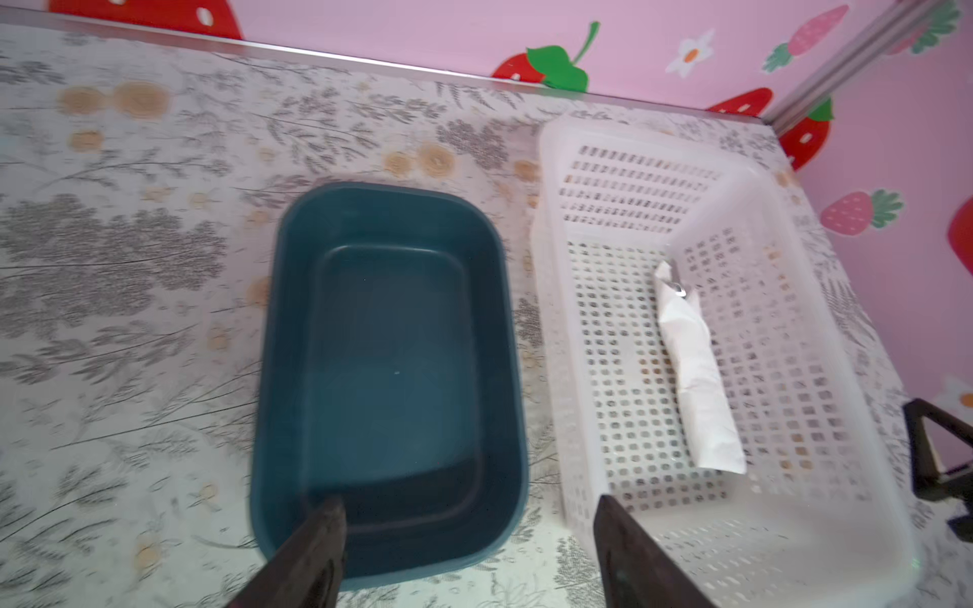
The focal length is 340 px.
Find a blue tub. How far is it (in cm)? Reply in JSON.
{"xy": [389, 342], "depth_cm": 29.0}
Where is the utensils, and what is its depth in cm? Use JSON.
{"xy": [677, 288], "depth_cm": 37.4}
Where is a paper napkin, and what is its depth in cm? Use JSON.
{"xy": [696, 379], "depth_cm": 34.7}
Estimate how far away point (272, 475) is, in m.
0.20
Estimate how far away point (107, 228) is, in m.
0.26
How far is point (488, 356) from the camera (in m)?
0.28
